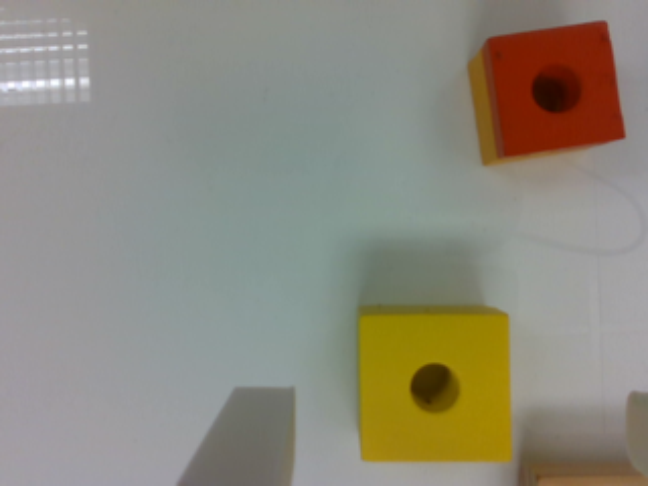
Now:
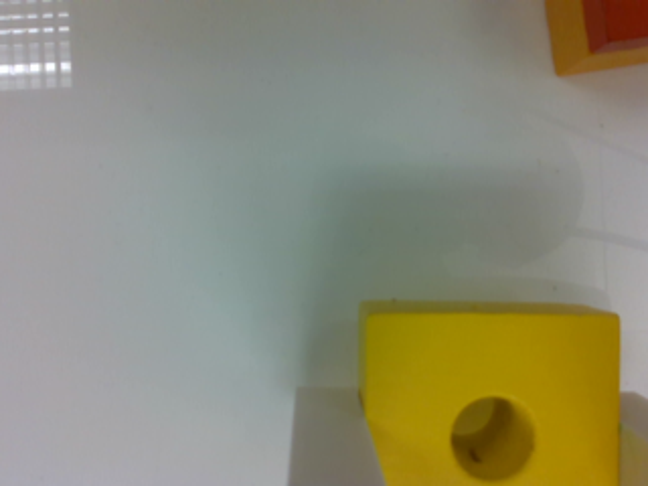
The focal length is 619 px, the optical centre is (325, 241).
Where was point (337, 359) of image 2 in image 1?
[336, 351]
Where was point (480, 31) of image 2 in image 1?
[433, 135]
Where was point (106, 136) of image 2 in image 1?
[186, 202]
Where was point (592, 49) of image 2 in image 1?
[498, 156]
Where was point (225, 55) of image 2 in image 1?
[265, 149]
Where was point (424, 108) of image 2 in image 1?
[396, 185]
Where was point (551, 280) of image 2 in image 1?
[479, 300]
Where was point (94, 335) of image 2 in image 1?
[176, 332]
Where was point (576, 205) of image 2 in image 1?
[496, 250]
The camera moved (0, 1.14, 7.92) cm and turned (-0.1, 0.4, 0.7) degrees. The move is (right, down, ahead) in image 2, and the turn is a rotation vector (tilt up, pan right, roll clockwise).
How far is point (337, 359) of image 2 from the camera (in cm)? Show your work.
Match in image 1: (336, 351)
Lens distortion: small
Without the rotation = (336, 351) rotated by (0.1, -0.4, -0.7) degrees = (333, 350)
Disparity in y = 350 − 359 = -9 px, too small to triangulate
Depth by eye ≈ 15.8 cm
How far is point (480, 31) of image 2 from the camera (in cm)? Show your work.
Match in image 1: (433, 135)
Lens distortion: small
Without the rotation = (433, 135) rotated by (0.1, -0.4, -0.7) degrees = (427, 133)
Disparity in y = 133 − 31 = 102 px
Pixels from centre = 133 − 241 = -108 px
Depth = (focal length × move down − pixels from centre × move ahead) / disparity = (619 × 1.14 − (-108) × 7.92) / 102 = (705.66 − (-855.36)) / 102 = 1561.02 / 102 = 15.3 cm
